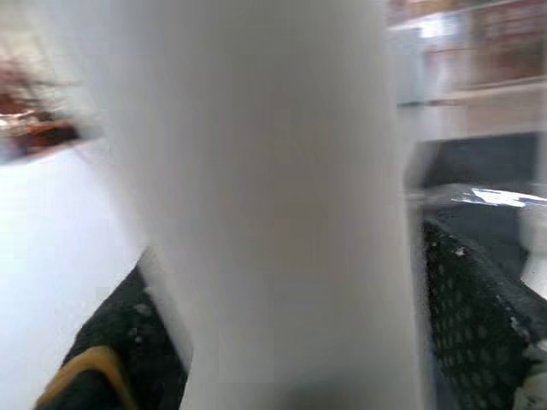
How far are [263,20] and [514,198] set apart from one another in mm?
462

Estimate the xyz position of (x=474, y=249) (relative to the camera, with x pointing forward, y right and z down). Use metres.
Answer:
(0.068, 0.040, 0.010)

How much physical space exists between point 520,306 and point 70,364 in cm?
7.2

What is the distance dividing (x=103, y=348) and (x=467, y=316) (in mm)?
64

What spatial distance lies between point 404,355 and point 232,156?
1.77 inches

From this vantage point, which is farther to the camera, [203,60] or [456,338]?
[456,338]

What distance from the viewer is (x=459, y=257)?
0.066 meters

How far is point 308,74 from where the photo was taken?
0.146ft

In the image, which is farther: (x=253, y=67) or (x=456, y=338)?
(x=456, y=338)

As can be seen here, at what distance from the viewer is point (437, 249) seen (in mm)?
71

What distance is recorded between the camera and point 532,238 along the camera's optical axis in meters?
0.336

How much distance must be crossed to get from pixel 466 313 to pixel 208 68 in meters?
0.061

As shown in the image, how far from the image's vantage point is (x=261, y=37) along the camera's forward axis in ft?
0.141

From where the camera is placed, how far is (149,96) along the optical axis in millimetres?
46

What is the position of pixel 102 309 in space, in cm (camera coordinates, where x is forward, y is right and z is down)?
(6.0, -3.1, 2.0)

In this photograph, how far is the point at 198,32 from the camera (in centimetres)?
4.3

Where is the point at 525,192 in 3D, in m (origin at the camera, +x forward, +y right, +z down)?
(0.411, 0.302, -0.009)

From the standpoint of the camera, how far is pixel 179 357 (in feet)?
0.208

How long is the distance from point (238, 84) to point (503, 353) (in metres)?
0.059

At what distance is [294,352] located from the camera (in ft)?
0.186
